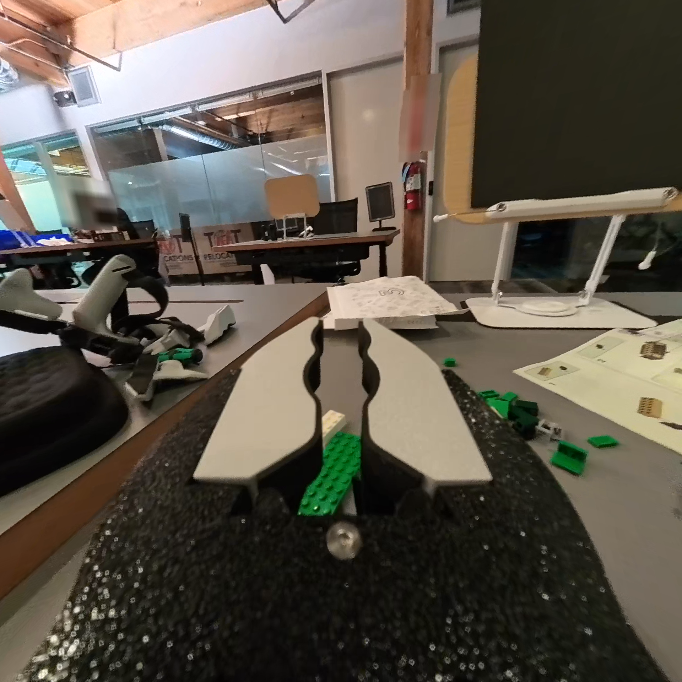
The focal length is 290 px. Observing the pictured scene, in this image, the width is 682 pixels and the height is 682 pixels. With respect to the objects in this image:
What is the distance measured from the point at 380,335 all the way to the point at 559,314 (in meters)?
0.462

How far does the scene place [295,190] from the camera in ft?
5.889

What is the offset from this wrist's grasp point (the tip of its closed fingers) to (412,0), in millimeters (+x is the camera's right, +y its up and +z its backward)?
(465, 2218, -1726)

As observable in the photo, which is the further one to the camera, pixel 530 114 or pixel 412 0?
pixel 412 0

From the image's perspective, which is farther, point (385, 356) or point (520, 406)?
point (520, 406)

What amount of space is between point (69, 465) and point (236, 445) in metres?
0.199

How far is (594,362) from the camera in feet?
1.021

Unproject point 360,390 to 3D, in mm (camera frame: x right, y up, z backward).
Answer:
(20, -52, -301)

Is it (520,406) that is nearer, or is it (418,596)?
(418,596)

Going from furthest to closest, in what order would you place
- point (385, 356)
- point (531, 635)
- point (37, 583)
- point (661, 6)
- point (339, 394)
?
point (661, 6)
point (339, 394)
point (37, 583)
point (385, 356)
point (531, 635)

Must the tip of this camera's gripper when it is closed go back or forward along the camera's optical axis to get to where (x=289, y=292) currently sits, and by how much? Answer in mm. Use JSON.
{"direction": "forward", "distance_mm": 484}

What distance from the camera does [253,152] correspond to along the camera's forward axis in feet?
12.486

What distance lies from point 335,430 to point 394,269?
3.729m

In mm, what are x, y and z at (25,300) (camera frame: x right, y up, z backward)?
(-315, 41, -285)

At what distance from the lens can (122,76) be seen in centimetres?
376.6

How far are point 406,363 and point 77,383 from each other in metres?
0.243

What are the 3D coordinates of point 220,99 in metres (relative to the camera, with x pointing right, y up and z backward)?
(-1.542, 3.078, -3.648)

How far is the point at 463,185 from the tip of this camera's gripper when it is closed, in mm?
411

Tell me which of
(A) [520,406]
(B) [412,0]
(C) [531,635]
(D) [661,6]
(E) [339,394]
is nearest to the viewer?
(C) [531,635]

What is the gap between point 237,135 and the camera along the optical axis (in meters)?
3.815

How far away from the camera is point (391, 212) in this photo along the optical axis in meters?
2.769

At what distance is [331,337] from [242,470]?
0.378 meters

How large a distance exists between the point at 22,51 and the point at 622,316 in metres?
6.192

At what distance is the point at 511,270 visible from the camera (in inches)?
144.09

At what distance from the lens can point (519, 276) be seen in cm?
366.1

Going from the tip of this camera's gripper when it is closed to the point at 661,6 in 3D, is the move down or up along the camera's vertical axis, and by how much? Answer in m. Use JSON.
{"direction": "up", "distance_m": 0.406}

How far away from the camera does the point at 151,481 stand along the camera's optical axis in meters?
0.062
